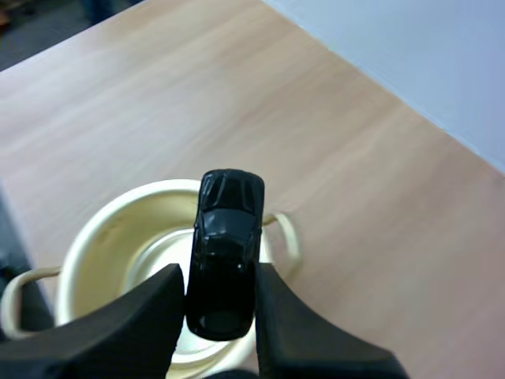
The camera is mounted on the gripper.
[INFO] the car at column 227, row 238 ↔ the open pot at column 103, row 212 distance (centimetres): 18.9
[INFO] true width of the car (centimetres): 2.5
[INFO] the car estimated length (centimetres): 6.5
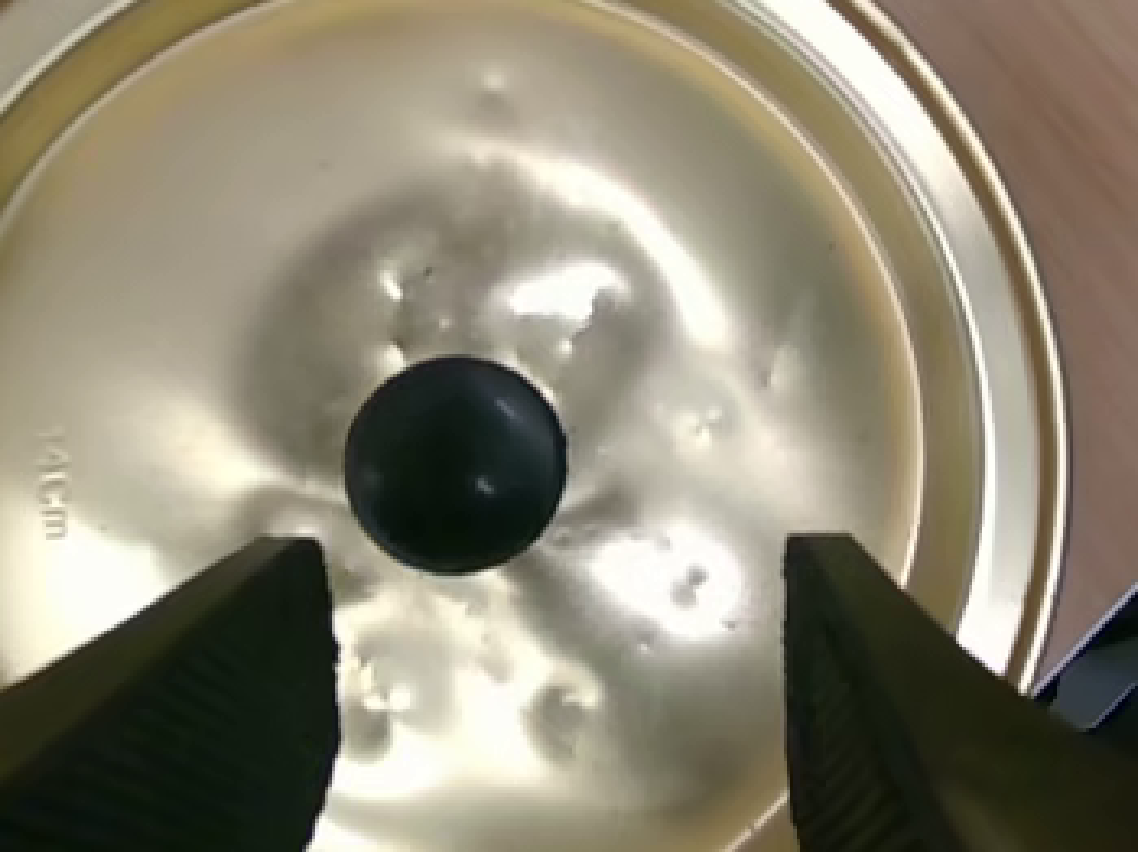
[INFO] true width of the lid knob (centimetres): 2.8
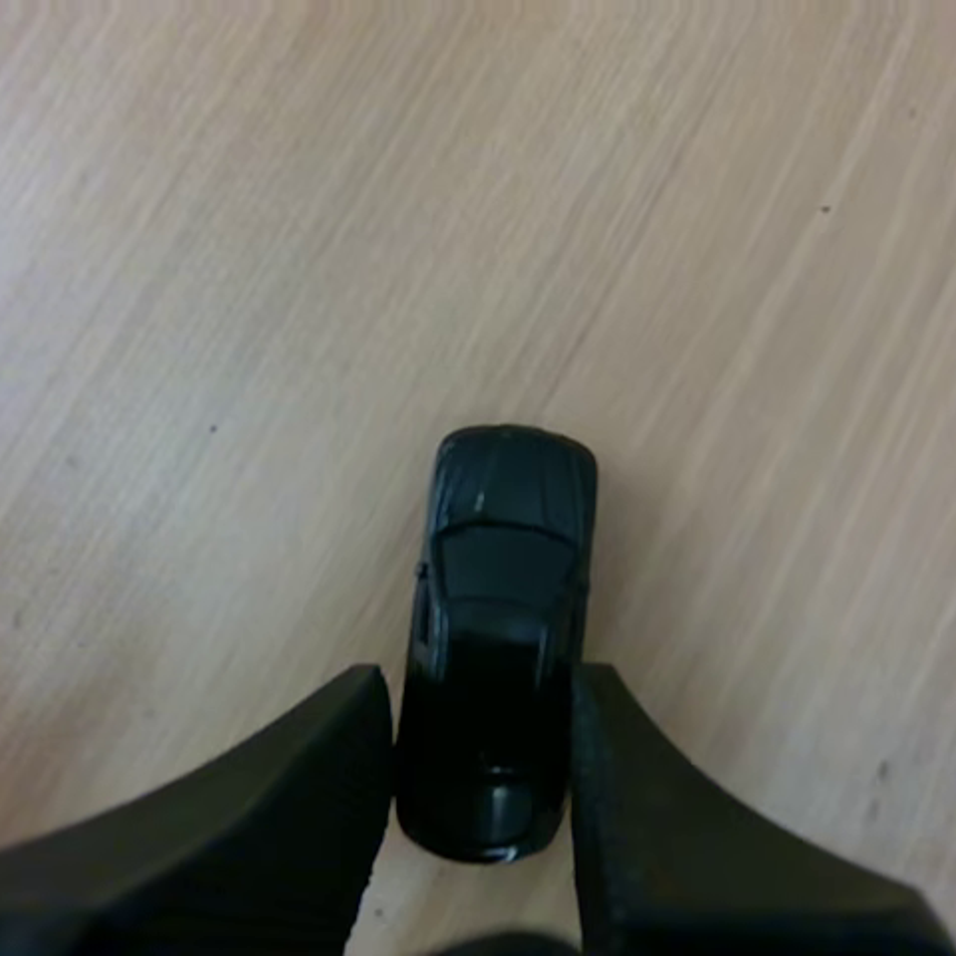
[INFO] true width of the small black toy car (centimetres): 2.5
